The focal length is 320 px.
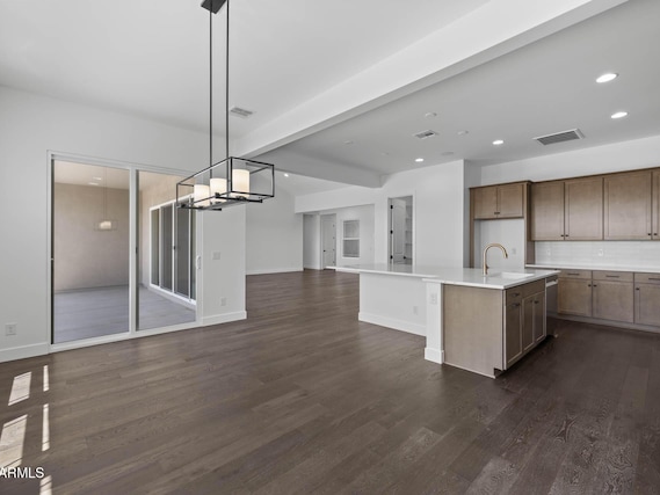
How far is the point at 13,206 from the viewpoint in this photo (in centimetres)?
351

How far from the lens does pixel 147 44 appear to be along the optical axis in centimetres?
273

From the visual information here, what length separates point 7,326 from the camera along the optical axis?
3479mm

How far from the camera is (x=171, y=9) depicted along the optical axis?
2315 mm

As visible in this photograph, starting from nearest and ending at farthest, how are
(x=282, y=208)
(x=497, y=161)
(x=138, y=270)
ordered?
(x=138, y=270) → (x=497, y=161) → (x=282, y=208)

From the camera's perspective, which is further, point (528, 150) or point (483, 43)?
point (528, 150)

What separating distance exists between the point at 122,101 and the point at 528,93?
14.7ft

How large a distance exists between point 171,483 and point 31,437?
1176 mm

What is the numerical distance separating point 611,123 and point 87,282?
701 centimetres

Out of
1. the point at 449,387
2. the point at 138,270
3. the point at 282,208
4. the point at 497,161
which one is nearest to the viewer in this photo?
the point at 449,387

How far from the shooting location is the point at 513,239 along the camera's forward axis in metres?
6.01

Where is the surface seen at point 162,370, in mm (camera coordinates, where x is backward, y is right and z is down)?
(-3211, -1647, 1212)

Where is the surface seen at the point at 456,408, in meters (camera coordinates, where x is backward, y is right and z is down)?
(-2.44, 0.95, 1.22)

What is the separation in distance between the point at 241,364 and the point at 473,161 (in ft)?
17.8

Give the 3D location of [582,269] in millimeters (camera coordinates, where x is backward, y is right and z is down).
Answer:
(-4874, 3821, 334)

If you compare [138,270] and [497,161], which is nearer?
[138,270]

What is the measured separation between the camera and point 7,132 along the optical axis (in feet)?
11.4

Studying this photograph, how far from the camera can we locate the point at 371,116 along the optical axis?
13.3 ft

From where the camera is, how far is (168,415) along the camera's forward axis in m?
2.37

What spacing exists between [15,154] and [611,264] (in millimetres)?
8003

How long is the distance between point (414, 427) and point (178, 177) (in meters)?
4.44

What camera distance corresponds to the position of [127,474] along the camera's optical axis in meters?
1.77

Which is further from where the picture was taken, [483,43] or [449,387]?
[449,387]
